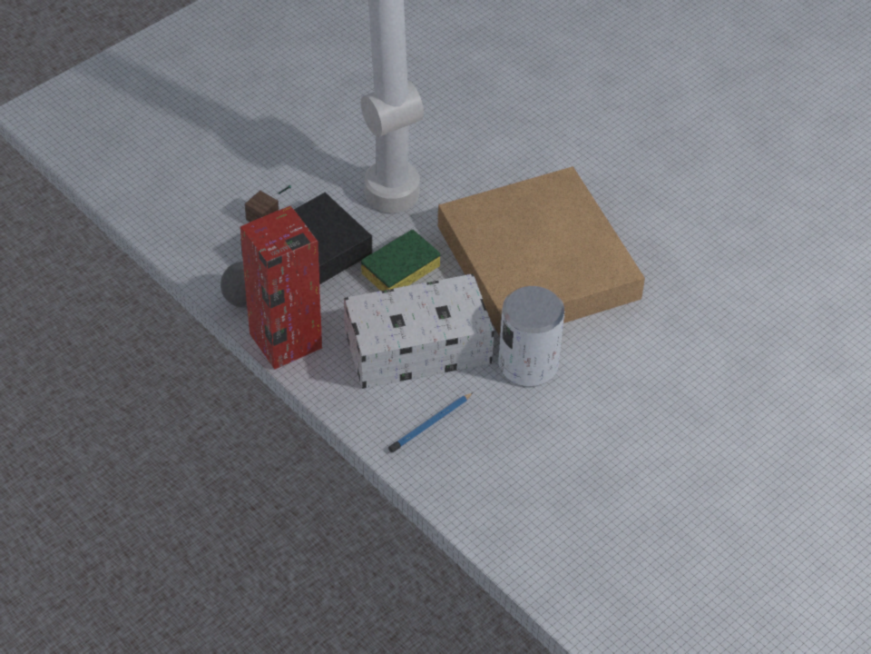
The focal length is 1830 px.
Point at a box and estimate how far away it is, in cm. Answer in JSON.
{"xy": [282, 286], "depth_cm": 214.9}
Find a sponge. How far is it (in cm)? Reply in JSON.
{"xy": [400, 262], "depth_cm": 233.7}
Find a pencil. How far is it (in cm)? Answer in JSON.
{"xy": [428, 423], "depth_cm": 219.5}
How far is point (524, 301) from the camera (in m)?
2.188
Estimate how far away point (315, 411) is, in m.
2.213
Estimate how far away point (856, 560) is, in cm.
209.2
